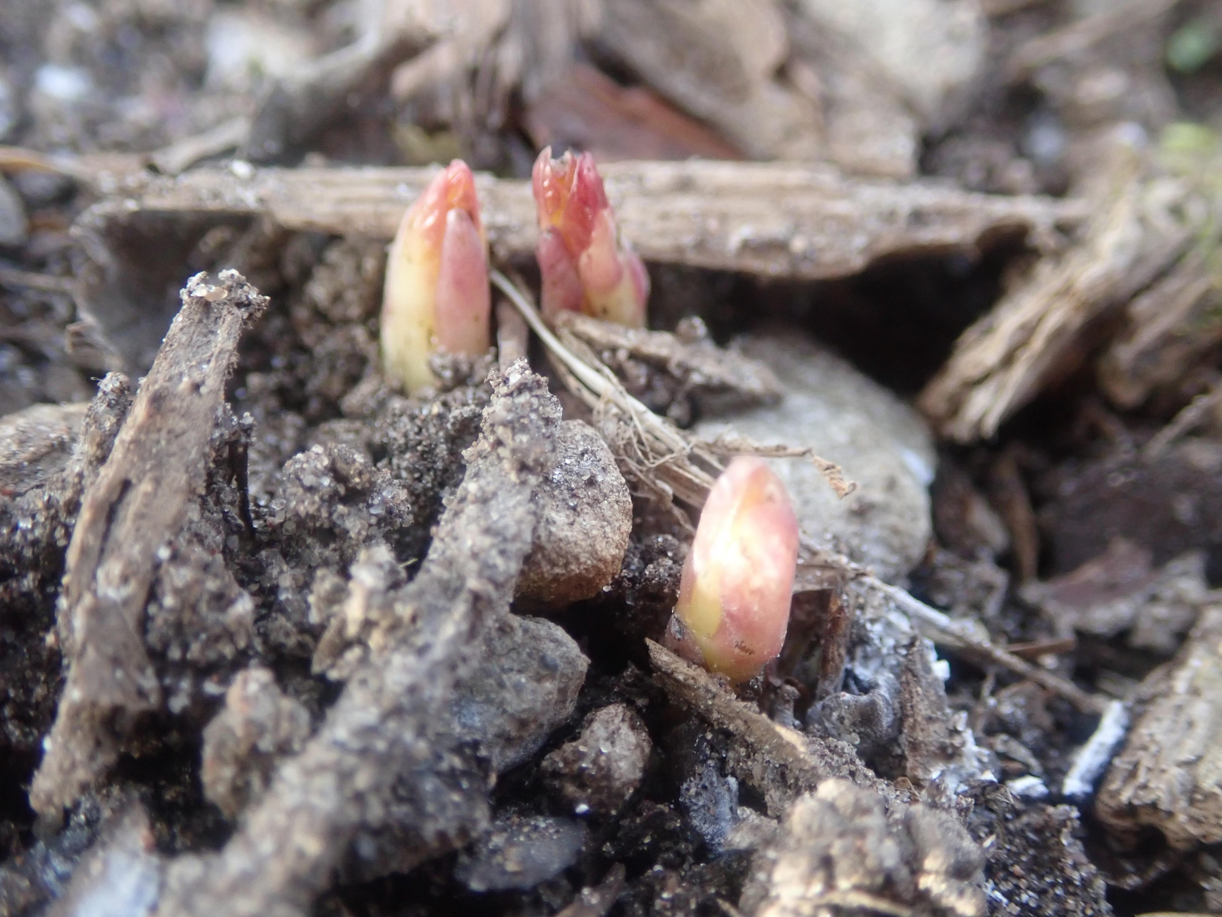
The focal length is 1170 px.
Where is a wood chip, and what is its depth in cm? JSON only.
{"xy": [1057, 307], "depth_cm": 9.8}
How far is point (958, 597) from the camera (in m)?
0.090
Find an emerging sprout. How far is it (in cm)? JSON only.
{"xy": [435, 281], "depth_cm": 8.3}
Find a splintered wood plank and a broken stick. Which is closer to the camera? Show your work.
Splintered wood plank: at (645, 212), depth ≈ 9.5 cm
Broken stick: at (137, 539), depth ≈ 6.2 cm
Depths: 6.2 < 9.5
Closer: broken stick
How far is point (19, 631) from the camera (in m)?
0.066
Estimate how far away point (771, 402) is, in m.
0.093
